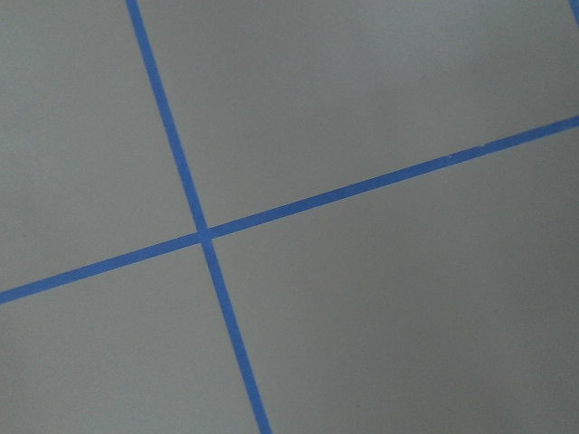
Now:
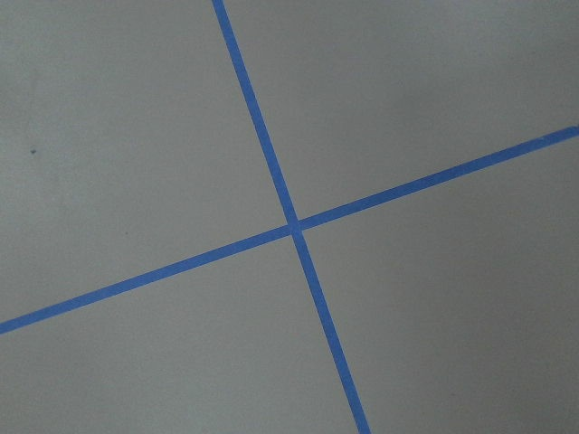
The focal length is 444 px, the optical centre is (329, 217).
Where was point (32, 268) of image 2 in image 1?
out of view
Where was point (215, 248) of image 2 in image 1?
[119, 254]
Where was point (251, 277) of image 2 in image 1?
[157, 285]
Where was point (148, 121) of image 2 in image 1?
[50, 118]
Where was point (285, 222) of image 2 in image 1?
[194, 230]
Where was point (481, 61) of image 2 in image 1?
[396, 78]
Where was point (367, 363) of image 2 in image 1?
[273, 373]
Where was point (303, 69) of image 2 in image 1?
[219, 74]
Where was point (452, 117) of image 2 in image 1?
[366, 130]
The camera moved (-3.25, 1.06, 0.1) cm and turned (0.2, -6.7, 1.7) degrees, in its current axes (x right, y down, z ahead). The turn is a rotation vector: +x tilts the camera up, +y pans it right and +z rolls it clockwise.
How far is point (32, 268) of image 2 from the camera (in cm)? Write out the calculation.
Same point in image 1: out of view, so can't triangulate
Depth ≈ 40.5 cm
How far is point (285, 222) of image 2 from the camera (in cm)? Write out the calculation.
Same point in image 1: (194, 230)
Lens distortion: small
Without the rotation = (194, 230) rotated by (-0.2, 6.7, -1.7) degrees = (249, 234)
Parallax in x = 249 - 285 = -36 px
Pixels from centre = 249 - 329 = -80 px
Depth = (focal length · move right - pixels from centre · move ahead) / parallax = (444 · (-3.25) - (-80) · 0.1) / (-36) = (-1443 - (-8)) / (-36) = -1435 / (-36) = 39.9 cm
